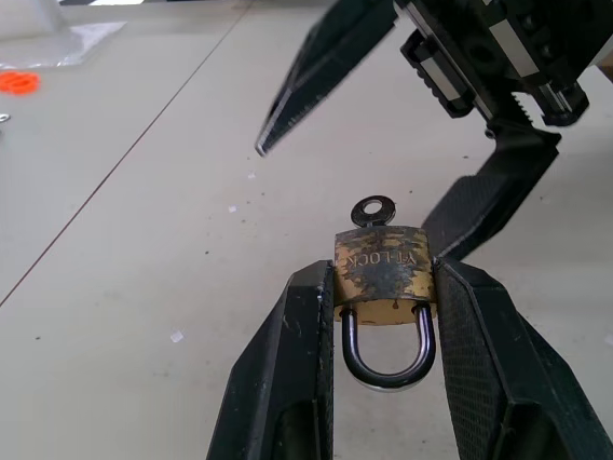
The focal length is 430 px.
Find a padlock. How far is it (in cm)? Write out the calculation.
Position in the image: (382, 279)
Edge pixels: (385, 197), (385, 390)
Size in the image = 390 - 197 = 193 px
Real size ≈ 4.5 cm
Depth = focal length * real size / size in the image = 430 * 4.5 / 193 = 10.0 cm
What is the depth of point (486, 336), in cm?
6.7
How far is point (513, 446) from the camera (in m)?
0.061
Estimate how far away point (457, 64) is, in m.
0.129
